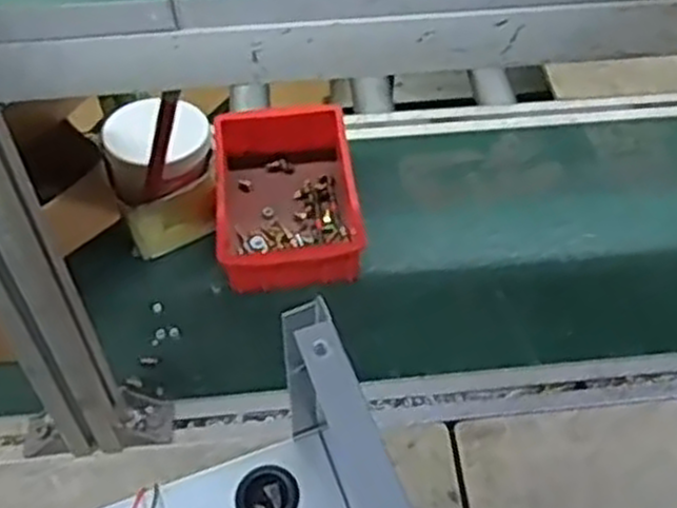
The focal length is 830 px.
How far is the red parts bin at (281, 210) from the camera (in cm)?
83.4
